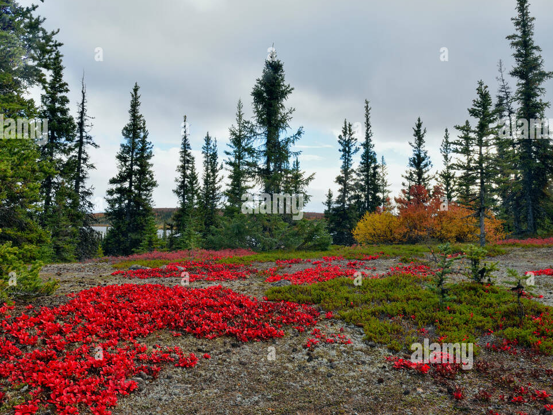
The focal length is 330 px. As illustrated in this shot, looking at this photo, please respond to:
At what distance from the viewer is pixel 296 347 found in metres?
7.83

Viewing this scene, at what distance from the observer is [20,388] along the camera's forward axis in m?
5.38

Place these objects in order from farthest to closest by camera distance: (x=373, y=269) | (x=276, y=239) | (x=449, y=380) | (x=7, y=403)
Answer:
1. (x=276, y=239)
2. (x=373, y=269)
3. (x=449, y=380)
4. (x=7, y=403)

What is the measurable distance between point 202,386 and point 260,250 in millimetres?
19121

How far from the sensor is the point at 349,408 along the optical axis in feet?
17.7

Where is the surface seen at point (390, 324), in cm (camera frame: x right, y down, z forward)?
(304, 314, 873)

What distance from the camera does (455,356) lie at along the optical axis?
22.9ft

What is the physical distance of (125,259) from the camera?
78.5 feet

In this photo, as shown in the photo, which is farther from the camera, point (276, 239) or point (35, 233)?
point (276, 239)

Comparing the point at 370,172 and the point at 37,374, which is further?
the point at 370,172

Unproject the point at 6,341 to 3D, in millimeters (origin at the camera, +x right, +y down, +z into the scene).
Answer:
(-5607, 2790, 6643)

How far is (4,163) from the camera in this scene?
8.35 meters

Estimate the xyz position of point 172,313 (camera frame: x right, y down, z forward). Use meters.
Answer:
(-2.85, 2.94, 8.91)

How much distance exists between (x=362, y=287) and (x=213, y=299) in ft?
17.7

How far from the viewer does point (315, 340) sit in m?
8.13

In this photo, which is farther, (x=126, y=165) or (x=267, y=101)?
(x=126, y=165)

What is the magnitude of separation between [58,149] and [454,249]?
32024 millimetres

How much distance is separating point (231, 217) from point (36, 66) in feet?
52.6

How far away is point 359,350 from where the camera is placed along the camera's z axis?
25.1ft

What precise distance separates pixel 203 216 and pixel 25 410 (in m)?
48.5

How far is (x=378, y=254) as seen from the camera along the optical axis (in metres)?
21.7

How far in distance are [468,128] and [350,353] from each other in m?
26.7

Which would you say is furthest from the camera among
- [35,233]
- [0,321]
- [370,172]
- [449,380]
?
[370,172]
